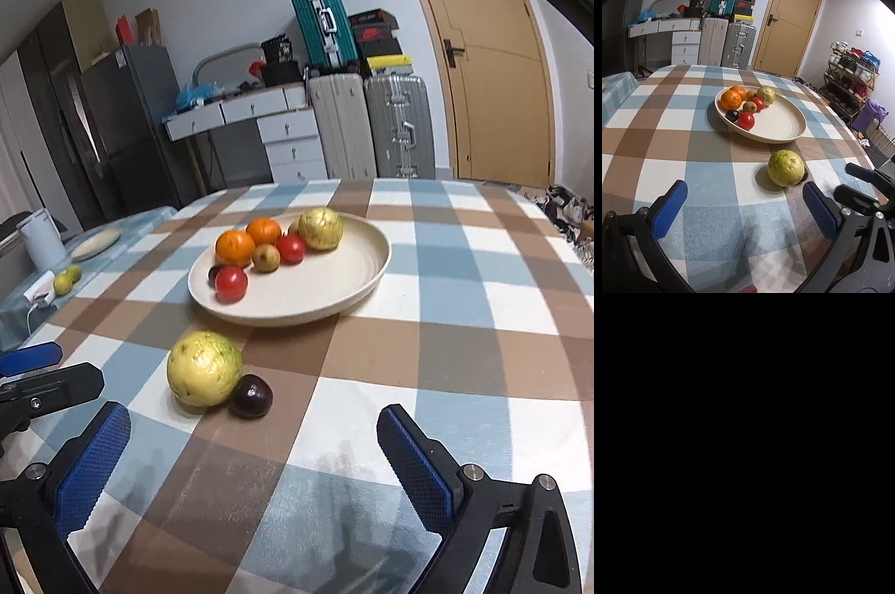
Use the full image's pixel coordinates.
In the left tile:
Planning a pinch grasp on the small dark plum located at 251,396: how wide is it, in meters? about 0.025 meters
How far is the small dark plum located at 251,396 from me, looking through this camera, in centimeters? about 17.8 centimeters
